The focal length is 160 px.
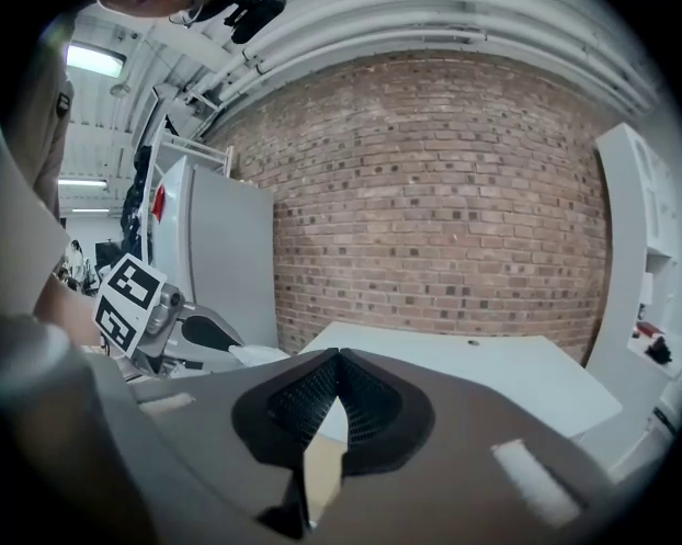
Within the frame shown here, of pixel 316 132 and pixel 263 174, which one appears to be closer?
pixel 316 132

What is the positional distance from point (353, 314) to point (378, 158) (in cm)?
82.7

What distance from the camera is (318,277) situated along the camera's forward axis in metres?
0.94

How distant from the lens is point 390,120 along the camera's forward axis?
0.67 meters

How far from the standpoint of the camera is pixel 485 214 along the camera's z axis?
23.22 inches

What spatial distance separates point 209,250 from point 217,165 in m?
1.01

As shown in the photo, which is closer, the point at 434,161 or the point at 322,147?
the point at 434,161

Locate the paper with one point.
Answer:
[257,355]

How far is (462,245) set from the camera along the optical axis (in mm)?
651

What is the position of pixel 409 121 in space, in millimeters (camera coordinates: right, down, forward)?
(350, -775, 634)

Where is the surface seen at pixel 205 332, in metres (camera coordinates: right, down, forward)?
(-0.193, 0.087, 0.193)

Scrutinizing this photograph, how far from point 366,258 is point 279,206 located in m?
0.65

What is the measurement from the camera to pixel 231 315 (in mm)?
708

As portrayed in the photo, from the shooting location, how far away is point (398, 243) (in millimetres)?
759

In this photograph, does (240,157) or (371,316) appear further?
(240,157)

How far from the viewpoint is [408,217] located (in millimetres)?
725

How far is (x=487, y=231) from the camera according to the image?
0.60 metres

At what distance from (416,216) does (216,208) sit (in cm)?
88.7
